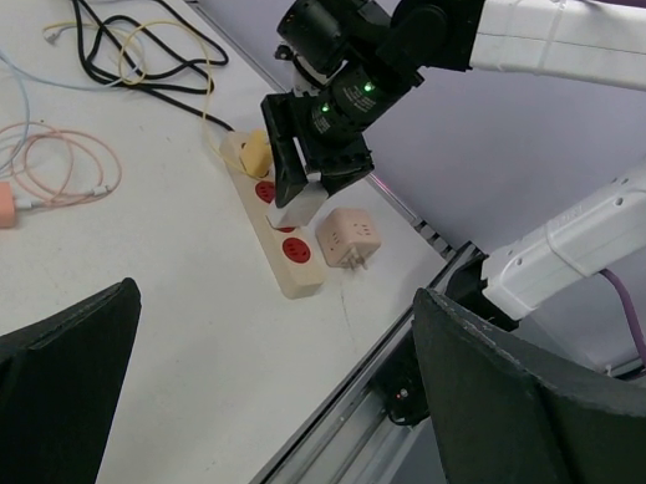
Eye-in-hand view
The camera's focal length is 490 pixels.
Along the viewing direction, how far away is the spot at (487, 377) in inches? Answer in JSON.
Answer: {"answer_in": 3.7}
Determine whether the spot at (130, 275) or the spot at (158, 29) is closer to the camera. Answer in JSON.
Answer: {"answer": "spot at (130, 275)"}
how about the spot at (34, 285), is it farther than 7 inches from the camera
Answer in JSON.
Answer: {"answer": true}
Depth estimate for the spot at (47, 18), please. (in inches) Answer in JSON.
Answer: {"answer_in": 25.8}
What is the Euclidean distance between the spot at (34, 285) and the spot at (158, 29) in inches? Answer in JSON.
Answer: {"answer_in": 20.4}
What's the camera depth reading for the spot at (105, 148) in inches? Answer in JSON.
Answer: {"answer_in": 22.3}
